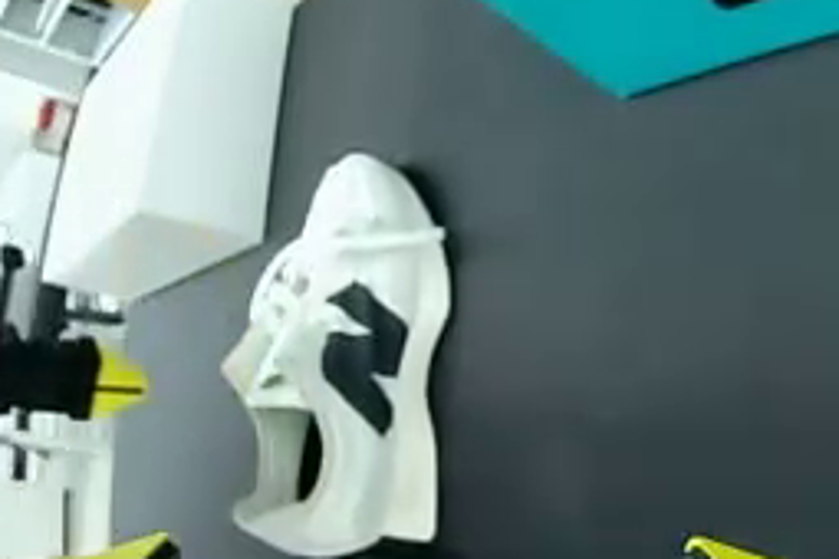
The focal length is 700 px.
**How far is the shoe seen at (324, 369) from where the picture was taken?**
Approximately 42.6 centimeters.

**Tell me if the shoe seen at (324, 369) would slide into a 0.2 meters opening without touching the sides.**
yes

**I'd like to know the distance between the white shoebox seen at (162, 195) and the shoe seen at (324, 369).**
Looks like 29.3 centimeters.

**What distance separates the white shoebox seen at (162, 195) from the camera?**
60.6 centimeters.

